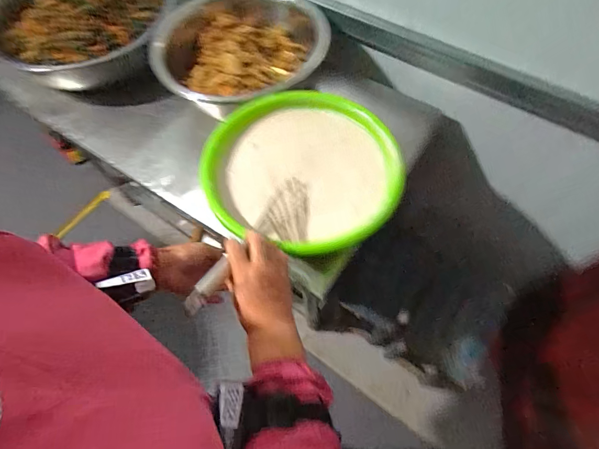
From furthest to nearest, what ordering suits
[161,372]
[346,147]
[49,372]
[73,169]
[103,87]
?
[73,169], [103,87], [346,147], [161,372], [49,372]

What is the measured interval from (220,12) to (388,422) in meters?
1.363

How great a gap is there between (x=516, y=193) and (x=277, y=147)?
0.673 metres

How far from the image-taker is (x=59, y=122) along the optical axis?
0.947 meters

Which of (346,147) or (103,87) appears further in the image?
(103,87)

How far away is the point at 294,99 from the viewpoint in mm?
735

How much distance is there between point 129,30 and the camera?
88.9 centimetres

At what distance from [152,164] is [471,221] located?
0.889 m

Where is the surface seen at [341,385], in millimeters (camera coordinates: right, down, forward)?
(154, 585, 1267)

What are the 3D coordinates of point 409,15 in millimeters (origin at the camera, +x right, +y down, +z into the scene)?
(375, -706, 1168)

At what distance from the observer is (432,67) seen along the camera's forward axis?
2.710 feet

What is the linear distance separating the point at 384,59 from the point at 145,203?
3.666 feet

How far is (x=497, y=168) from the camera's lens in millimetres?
916

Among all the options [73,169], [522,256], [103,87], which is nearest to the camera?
[103,87]

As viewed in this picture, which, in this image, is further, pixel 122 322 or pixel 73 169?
pixel 73 169

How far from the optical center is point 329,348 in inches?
51.57

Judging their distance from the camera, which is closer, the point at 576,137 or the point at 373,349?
the point at 576,137

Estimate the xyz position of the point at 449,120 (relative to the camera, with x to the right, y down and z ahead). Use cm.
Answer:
(38.8, -26.8, 88.6)

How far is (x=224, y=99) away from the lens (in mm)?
747

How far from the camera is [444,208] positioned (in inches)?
40.66

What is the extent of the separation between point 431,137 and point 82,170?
1.554m

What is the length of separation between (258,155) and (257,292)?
0.362m

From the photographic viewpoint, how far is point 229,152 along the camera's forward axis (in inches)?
29.19
